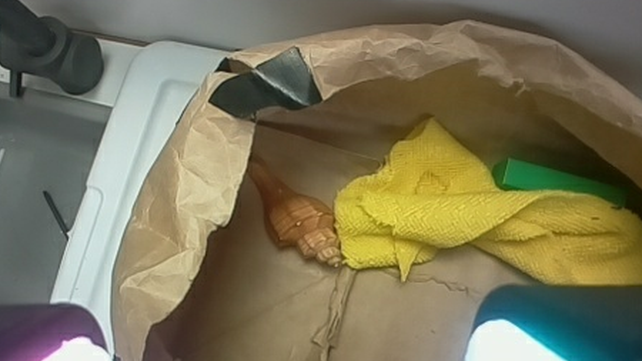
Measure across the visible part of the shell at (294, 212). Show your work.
Real size ~ 3.0 cm
Endpoints: (275, 241), (307, 195)
Size in pixels = sqrt((307 - 275)**2 + (241 - 195)**2) = 56 px
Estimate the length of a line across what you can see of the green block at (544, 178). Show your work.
Real size ~ 6.2 cm
Endpoints: (493, 171), (623, 191)
Size in pixels = sqrt((623 - 493)**2 + (191 - 171)**2) = 132 px
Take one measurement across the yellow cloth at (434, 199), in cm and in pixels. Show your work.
Real size ~ 13.7 cm
Endpoints: (336, 197), (615, 205)
Size in pixels = sqrt((615 - 336)**2 + (205 - 197)**2) = 279 px
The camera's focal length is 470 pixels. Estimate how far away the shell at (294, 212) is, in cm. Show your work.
Depth = focal length * real size / size in pixels = 470 * 3.0 / 56 = 25.2 cm
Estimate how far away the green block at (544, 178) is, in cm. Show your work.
Depth = focal length * real size / size in pixels = 470 * 6.2 / 132 = 22.1 cm
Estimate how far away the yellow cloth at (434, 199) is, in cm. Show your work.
Depth = focal length * real size / size in pixels = 470 * 13.7 / 279 = 23.1 cm
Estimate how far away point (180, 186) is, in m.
0.17
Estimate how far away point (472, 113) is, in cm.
24.1
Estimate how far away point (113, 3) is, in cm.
28.7
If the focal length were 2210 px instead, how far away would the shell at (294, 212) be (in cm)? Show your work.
Depth = focal length * real size / size in pixels = 2210 * 3.0 / 56 = 118.4 cm
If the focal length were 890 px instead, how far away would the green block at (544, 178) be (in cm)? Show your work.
Depth = focal length * real size / size in pixels = 890 * 6.2 / 132 = 41.8 cm
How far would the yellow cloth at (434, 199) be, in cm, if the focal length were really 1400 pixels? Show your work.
Depth = focal length * real size / size in pixels = 1400 * 13.7 / 279 = 68.7 cm
